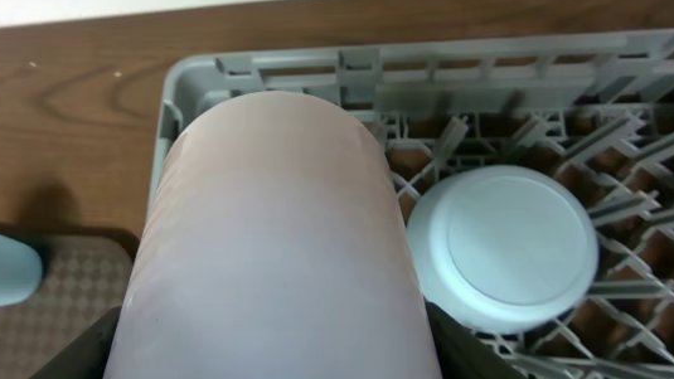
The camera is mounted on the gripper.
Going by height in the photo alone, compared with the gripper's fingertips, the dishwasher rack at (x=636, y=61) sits higher.
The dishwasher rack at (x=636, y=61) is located 34 cm from the end effector's fingertips.
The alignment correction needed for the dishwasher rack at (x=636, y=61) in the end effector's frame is 25 cm right and 4 cm up.
